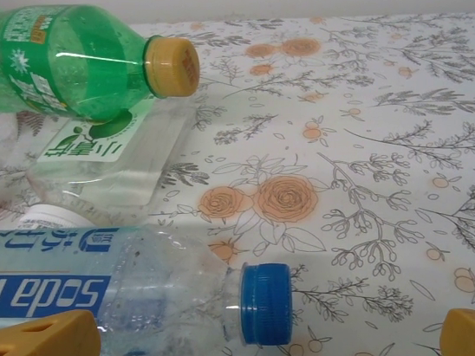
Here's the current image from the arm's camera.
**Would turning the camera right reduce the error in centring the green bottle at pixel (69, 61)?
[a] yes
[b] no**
[b]

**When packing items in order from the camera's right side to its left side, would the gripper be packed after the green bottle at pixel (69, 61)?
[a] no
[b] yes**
[a]

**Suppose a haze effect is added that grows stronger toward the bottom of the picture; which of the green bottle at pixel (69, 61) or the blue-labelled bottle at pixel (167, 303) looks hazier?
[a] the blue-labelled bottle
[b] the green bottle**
[a]

